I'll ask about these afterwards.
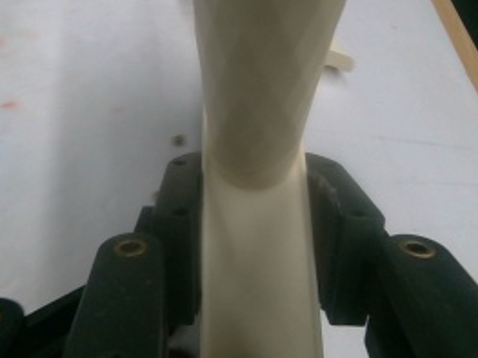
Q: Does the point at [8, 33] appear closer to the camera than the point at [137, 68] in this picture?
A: yep
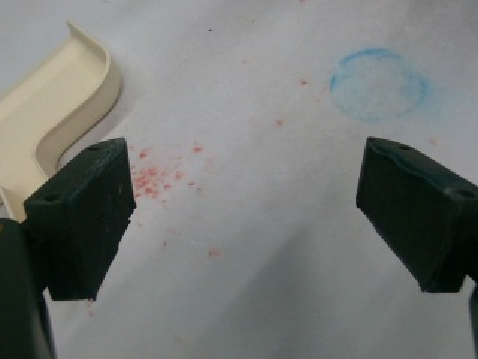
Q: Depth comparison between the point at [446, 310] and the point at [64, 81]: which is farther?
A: point at [64, 81]
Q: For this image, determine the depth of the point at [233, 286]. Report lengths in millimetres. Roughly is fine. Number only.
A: 136
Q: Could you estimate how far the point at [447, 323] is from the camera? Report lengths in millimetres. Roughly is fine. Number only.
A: 114
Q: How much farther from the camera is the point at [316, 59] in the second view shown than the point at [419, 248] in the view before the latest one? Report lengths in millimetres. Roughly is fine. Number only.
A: 108
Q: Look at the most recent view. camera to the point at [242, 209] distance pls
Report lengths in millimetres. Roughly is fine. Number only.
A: 152
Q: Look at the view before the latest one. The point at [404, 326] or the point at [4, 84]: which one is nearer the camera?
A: point at [404, 326]
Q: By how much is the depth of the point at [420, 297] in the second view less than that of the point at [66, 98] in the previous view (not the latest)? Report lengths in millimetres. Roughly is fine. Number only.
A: 35
